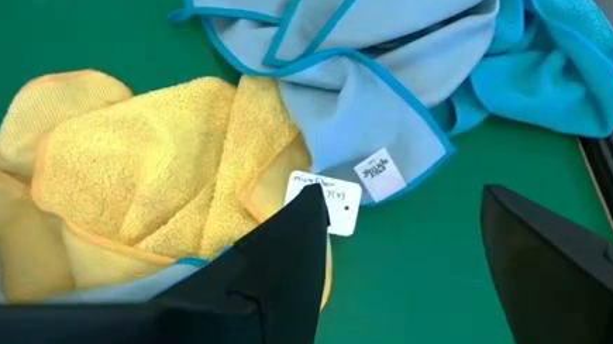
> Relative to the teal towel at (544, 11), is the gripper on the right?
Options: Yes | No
No
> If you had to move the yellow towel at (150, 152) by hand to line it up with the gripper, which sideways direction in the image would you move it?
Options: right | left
right
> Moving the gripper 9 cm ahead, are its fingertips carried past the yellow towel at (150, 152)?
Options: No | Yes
No
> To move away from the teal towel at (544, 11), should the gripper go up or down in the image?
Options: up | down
down
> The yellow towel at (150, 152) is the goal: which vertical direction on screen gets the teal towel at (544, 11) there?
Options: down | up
down
